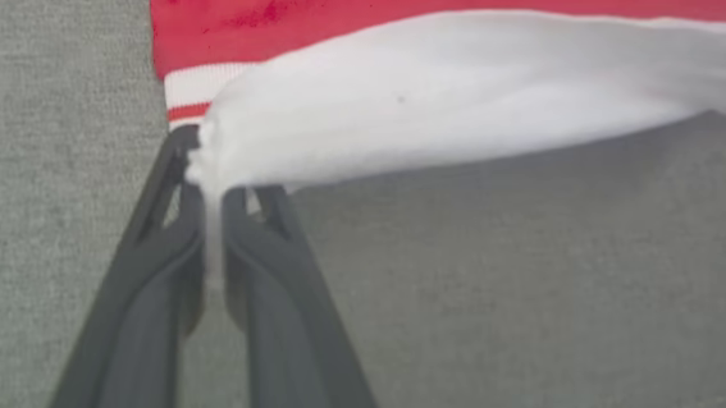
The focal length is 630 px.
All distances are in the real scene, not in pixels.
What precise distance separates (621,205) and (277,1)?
0.121m

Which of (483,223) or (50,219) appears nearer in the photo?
(50,219)

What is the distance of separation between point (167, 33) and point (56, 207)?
57 mm

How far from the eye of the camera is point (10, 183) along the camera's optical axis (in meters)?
0.145

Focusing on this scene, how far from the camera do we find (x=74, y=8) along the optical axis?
6.37 inches

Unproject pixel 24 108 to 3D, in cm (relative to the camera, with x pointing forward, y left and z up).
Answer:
(15.0, 8.8, 2.4)

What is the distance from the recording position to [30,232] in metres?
0.145

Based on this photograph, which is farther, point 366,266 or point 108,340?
point 366,266

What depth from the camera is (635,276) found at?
204mm

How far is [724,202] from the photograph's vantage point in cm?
22.3

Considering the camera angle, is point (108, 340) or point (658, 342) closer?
point (108, 340)

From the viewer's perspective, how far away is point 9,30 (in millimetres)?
154

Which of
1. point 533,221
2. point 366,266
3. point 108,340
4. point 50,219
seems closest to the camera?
point 108,340

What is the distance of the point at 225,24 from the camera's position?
0.172 metres

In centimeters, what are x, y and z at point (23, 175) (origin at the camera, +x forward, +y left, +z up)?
(14.7, 8.5, 0.6)

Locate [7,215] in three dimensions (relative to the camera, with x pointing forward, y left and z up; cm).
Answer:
(14.4, 8.7, -0.4)

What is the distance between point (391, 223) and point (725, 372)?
4.25 inches

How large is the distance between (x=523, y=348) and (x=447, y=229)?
3.6 centimetres

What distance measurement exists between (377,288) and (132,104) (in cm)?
8.2

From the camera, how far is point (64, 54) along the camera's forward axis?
158mm

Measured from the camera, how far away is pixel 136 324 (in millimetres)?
68

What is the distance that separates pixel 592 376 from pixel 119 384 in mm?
157

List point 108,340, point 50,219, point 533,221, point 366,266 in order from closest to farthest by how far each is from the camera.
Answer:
1. point 108,340
2. point 50,219
3. point 366,266
4. point 533,221
